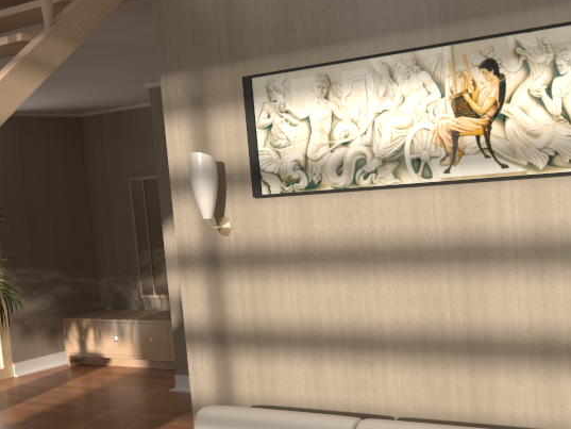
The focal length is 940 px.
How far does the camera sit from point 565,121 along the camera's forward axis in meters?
3.01

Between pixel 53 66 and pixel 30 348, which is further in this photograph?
pixel 30 348

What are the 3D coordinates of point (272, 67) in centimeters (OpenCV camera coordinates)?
(-5, -58, 377)

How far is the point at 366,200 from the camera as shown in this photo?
3544 mm

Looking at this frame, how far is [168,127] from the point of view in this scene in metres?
4.16

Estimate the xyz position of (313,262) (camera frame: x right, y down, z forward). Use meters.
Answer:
(0.11, 0.19, 3.72)

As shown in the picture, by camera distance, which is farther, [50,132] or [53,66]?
[50,132]

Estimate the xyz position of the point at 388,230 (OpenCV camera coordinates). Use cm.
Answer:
(38, 6, 349)

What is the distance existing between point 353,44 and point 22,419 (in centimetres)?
463

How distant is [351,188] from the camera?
3554 millimetres

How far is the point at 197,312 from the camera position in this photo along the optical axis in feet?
13.6

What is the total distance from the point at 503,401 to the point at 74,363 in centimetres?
660

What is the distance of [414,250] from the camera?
3428 mm

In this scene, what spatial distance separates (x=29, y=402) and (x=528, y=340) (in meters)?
5.38

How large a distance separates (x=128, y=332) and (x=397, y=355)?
17.8ft

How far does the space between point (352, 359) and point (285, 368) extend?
0.34 metres

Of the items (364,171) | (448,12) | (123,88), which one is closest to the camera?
(448,12)

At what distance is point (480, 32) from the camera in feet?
10.5

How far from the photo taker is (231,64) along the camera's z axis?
3906mm

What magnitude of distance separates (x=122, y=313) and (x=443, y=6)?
6.39m

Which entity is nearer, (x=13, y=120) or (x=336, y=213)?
(x=336, y=213)

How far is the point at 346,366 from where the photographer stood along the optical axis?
12.0 ft

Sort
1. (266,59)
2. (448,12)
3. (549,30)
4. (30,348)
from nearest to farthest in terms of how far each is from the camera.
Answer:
(549,30)
(448,12)
(266,59)
(30,348)
